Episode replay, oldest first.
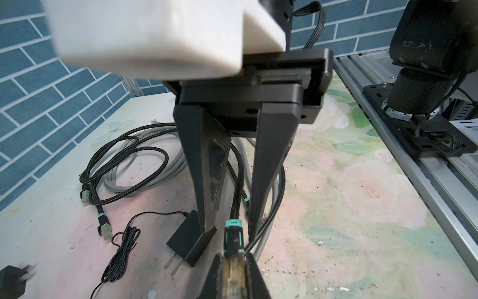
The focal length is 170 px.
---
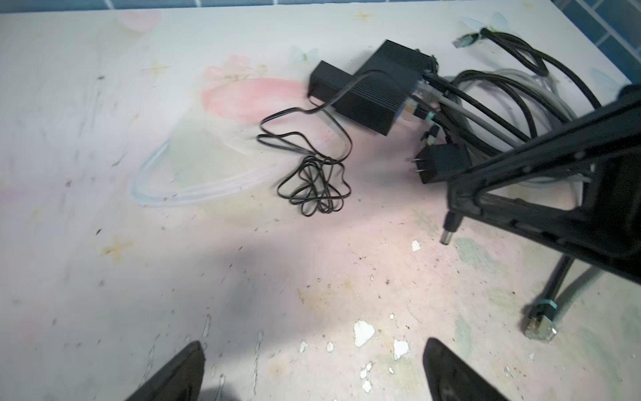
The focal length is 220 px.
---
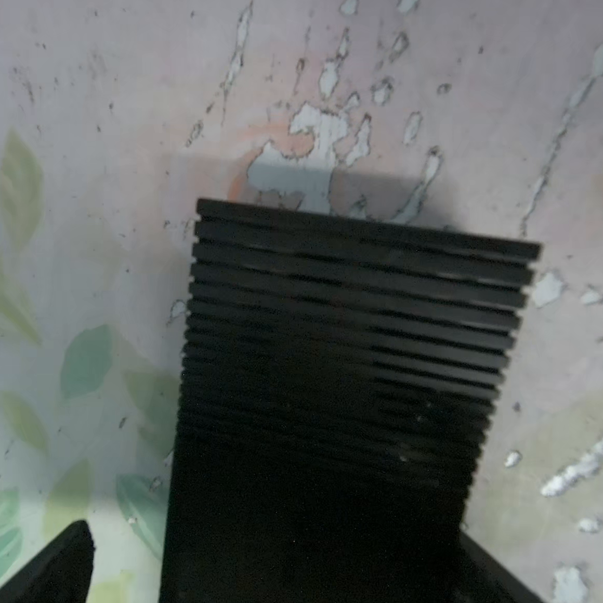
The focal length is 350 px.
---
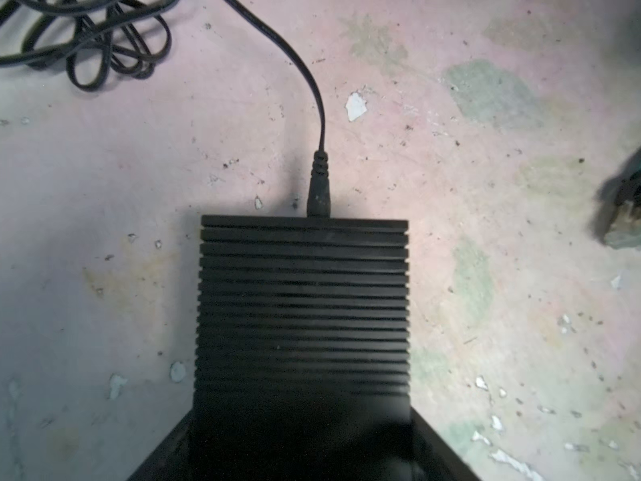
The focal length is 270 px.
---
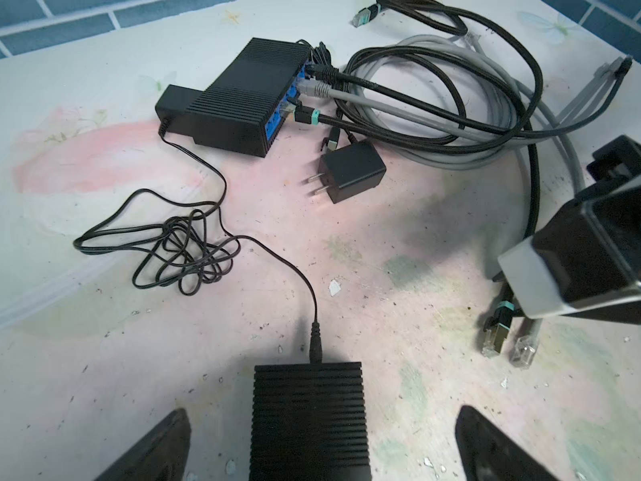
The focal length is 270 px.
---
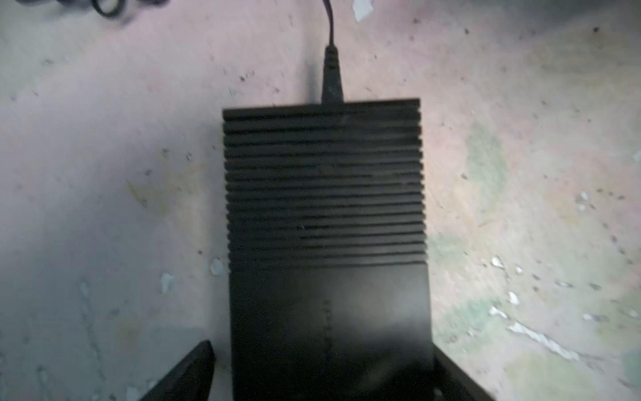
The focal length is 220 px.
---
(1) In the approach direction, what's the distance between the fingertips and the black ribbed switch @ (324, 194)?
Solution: 0.7 cm.
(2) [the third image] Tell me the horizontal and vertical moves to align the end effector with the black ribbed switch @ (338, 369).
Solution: 1.8 cm right and 4.9 cm up.
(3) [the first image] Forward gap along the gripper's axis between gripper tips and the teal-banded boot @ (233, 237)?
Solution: 0.8 cm.
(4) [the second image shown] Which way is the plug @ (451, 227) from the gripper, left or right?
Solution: Right.
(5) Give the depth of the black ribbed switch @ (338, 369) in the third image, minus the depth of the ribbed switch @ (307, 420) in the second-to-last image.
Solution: -8.3 cm.
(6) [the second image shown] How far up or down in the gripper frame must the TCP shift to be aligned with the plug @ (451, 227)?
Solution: 2.5 cm up.
